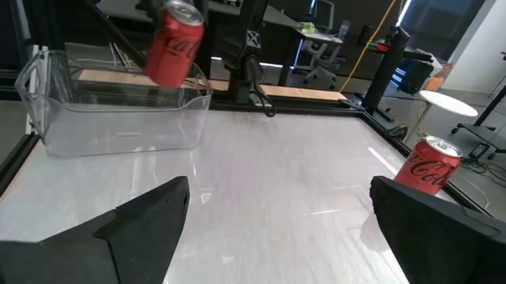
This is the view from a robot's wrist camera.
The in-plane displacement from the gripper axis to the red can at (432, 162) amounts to 26 cm right and 11 cm down.
